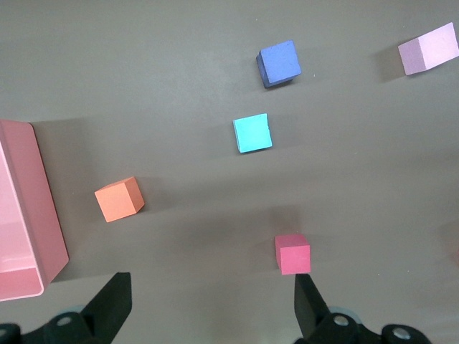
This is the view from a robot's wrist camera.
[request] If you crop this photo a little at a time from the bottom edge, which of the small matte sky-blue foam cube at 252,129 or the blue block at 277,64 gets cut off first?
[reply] the small matte sky-blue foam cube
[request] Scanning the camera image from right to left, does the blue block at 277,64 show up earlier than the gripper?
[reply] yes
